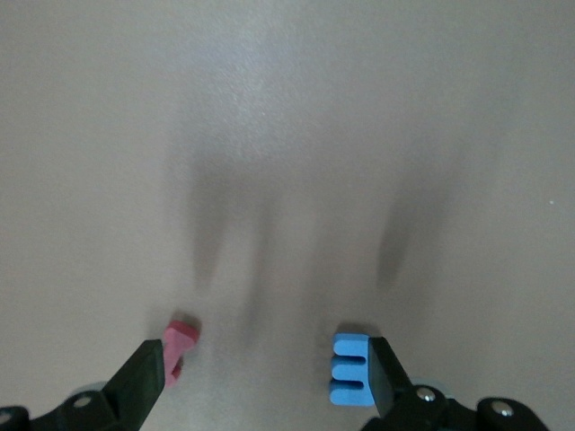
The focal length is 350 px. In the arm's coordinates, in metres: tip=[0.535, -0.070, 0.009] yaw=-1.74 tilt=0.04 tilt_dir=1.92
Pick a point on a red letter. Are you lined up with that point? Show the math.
Red letter: at (180, 346)
Spot straight below the gripper: (269, 325)
Error right in the picture ≈ -0.045 m
Error up in the picture ≈ -0.008 m
Picture right, in the arm's axes = (cos(yaw), sin(yaw)) = (cos(-1.74), sin(-1.74)) = (-0.168, -0.986)
Picture up, in the arm's axes = (-sin(yaw), cos(yaw)) = (0.986, -0.168)
Move = error right × picture right + error up × picture up = -0.045 × (-0.168, -0.986) + (-0.008) × (0.986, -0.168) = (0.000, 0.046) m
Target = tip + move = (0.535, -0.070) + (0.000, 0.046) = (0.535, -0.024) m
Length of the move = √(0.000² + 0.046²) = 0.046 m
Lined up (within 0.02 m)? 0.046 ≥ 0.02, so no
